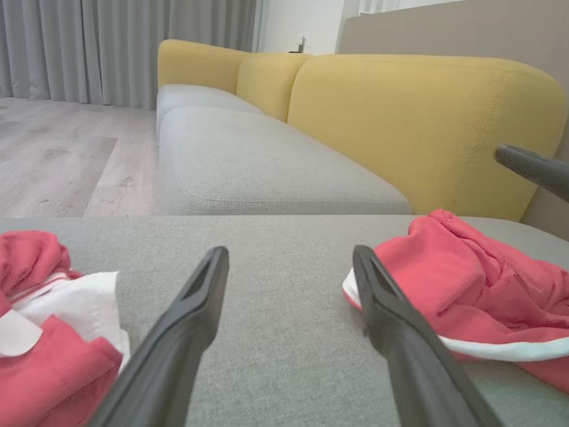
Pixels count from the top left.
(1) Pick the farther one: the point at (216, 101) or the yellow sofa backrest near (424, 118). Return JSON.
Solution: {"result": "point at (216, 101)"}
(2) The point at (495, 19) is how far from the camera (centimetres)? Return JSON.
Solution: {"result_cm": 93.0}
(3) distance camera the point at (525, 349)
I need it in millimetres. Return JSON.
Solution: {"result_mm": 206}
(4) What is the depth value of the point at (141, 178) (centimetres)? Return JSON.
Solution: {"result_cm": 149.0}
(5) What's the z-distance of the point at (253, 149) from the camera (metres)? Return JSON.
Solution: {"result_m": 0.795}
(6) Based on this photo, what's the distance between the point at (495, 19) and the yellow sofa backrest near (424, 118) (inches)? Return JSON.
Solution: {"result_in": 18.1}
